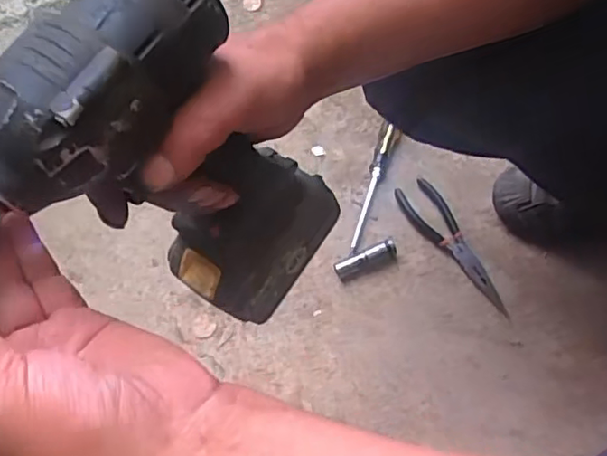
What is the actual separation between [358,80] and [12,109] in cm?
21.3

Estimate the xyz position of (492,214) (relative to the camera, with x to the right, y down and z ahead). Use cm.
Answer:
(23.9, -1.7, 75.4)

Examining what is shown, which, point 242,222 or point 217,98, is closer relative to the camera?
point 217,98

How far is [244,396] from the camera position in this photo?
9.93 inches

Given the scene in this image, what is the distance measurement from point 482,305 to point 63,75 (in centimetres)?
58.4

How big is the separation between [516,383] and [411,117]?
339 millimetres

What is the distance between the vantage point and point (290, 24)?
0.334 m

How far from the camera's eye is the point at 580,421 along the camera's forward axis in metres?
0.652

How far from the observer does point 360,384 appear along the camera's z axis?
0.675 metres

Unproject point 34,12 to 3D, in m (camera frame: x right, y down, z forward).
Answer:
(-0.406, -0.326, 0.911)

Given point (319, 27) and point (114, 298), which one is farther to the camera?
point (114, 298)

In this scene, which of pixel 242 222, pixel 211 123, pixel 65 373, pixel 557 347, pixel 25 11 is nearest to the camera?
pixel 65 373

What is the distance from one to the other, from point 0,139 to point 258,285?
8.01 inches

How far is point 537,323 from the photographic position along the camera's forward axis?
2.291ft

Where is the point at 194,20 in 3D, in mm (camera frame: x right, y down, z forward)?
(-46, -89, 257)

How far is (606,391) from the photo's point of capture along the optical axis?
665 millimetres

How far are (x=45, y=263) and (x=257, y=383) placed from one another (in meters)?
0.427

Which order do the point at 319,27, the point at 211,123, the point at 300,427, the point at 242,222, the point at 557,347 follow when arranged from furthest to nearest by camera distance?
the point at 557,347 → the point at 242,222 → the point at 319,27 → the point at 211,123 → the point at 300,427

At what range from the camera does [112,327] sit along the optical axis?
273 mm

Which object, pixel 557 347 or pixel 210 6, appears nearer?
pixel 210 6

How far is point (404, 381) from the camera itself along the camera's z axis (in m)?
0.674

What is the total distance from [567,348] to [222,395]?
0.558 metres

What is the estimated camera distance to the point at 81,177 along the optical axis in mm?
249
